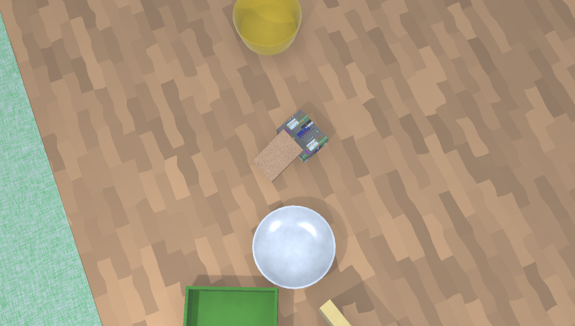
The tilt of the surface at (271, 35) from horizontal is 0°.
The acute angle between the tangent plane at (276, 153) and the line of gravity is 69°.
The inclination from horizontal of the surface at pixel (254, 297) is 0°.
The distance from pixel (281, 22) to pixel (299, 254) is 44.2 centimeters.
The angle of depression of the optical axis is 74°.
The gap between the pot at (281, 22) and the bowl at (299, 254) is 29.0 centimeters.
